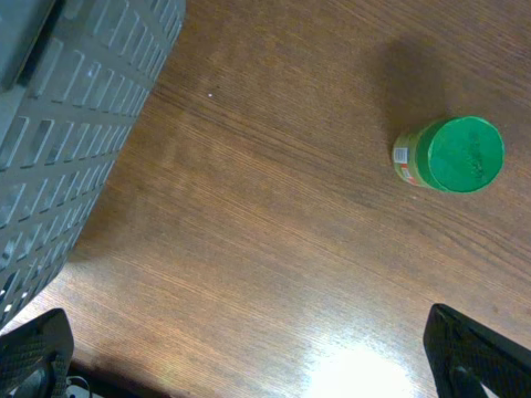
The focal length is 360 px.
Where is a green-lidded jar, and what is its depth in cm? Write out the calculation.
Pixel: (447, 155)
Edge pixels: (448, 119), (448, 191)
Apparent size = 191 - 119 = 72 px
Physical size: about 6.1 cm
Distance from the camera = focal length * physical size / apparent size = 360 * 6.1 / 72 = 30.5 cm
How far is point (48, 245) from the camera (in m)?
0.30
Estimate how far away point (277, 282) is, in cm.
40.6
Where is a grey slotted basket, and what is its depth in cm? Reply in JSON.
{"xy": [37, 142], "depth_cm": 18.3}
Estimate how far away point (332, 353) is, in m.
0.42
